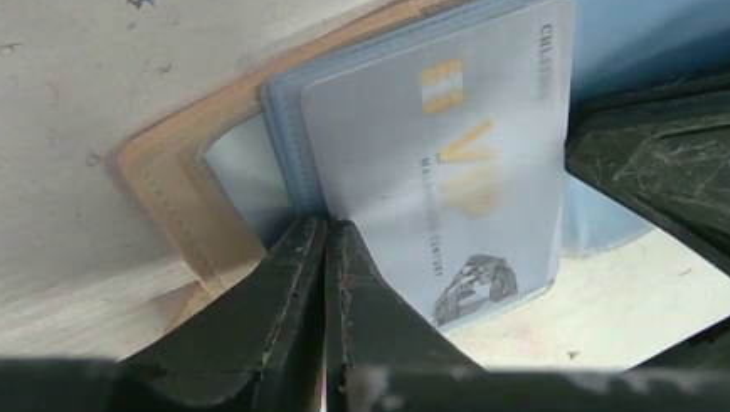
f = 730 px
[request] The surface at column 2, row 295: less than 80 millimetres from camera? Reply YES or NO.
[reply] NO.
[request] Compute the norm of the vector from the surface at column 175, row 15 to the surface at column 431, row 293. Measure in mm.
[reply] 96 millimetres.
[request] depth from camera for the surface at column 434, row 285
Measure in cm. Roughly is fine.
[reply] 18 centimetres.
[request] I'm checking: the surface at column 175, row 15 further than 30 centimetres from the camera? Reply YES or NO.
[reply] NO.
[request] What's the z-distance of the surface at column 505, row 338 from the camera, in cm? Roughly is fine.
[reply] 23 centimetres.
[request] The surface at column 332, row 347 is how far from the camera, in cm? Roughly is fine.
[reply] 8 centimetres.
